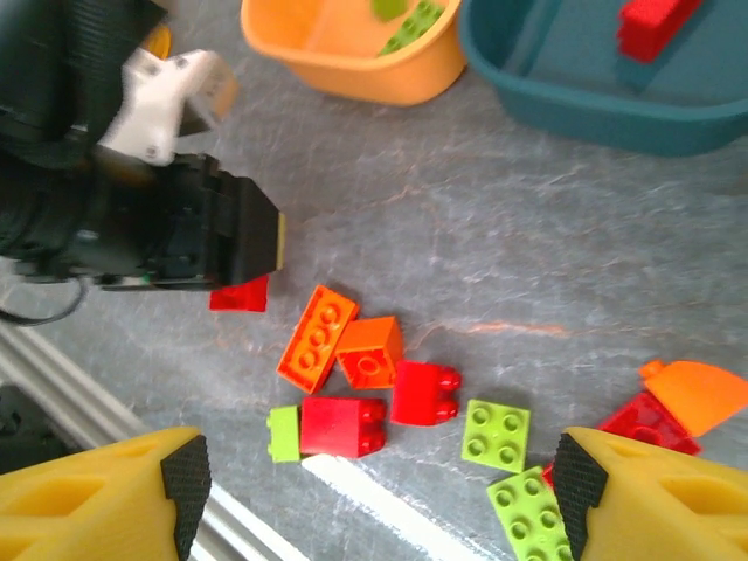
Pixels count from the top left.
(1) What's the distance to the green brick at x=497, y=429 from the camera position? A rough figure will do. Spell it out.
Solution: Nine inches
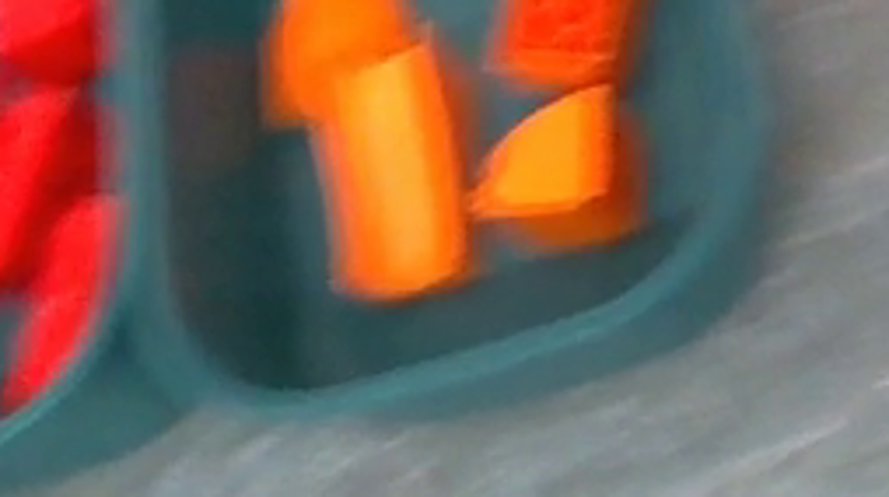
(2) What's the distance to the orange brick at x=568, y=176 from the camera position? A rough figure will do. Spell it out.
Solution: Fourteen inches
